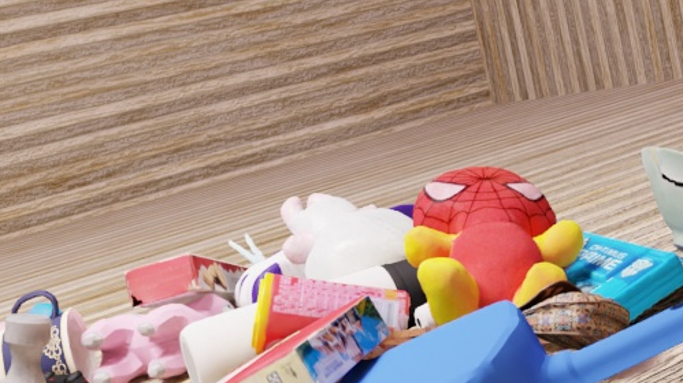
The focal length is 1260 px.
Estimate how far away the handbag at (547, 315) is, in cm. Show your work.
Edge pixels: (383, 348), (599, 294)
Actual size ≈ 16.7 cm
Size in the image = √((599 - 383)² + (348 - 294)²) = 223 px
Distance = focal length · actual size / size in the image = 1260 · 16.7 / 223 = 94.4 cm
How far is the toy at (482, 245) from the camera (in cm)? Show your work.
Edge pixels: (404, 243), (584, 243)
Actual size ≈ 15.2 cm
Size in the image = 584 - 404 = 180 px
Distance = focal length · actual size / size in the image = 1260 · 15.2 / 180 = 106.4 cm
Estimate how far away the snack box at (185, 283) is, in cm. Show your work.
Edge pixels: (124, 277), (246, 269)
Actual size ≈ 13.1 cm
Size in the image = √((246 - 124)² + (277 - 269)²) = 122 px
Distance = focal length · actual size / size in the image = 1260 · 13.1 / 122 = 135.3 cm
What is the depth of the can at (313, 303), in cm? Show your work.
Edge pixels: (256, 307), (407, 327)
Actual size ≈ 12.4 cm
Size in the image = √((407 - 256)² + (327 - 307)²) = 152 px
Distance = focal length · actual size / size in the image = 1260 · 12.4 / 152 = 102.8 cm
